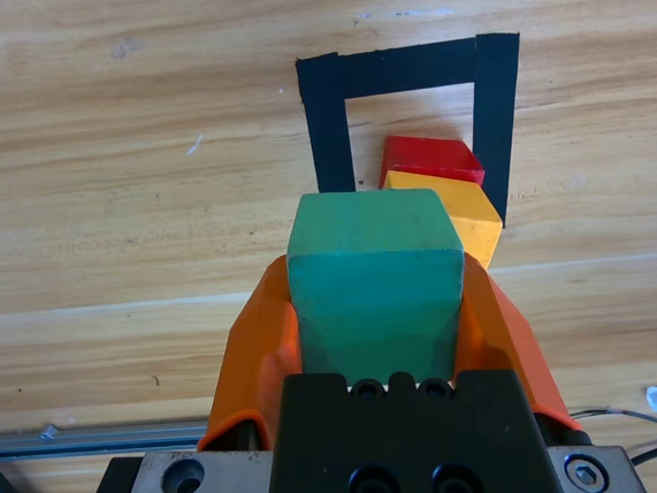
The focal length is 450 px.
How far from the camera would you say the spot at (114, 305) is?
(a) 62.8 centimetres (b) 29.2 centimetres
Answer:
b
Say which is more distant from the camera: the spot at (412, 148) or the spot at (46, 361).
(a) the spot at (46, 361) (b) the spot at (412, 148)
Answer:
a
Depth check: is the spot at (31, 397) in front of the spot at (336, 133) from the camera's point of view?
(a) Yes (b) No
Answer:
b
In this picture, how far from the camera is the spot at (229, 15)?
(a) 20.1 centimetres (b) 14.3 centimetres
Answer:
a
What's the camera's distance to the spot at (369, 20)?
(a) 40.3 centimetres (b) 81.6 centimetres (c) 19.9 centimetres
Answer:
c
Measure the straight-line distance from the spot at (336, 133) to the spot at (114, 305).
(a) 34.3 centimetres (b) 18.2 centimetres
Answer:
b
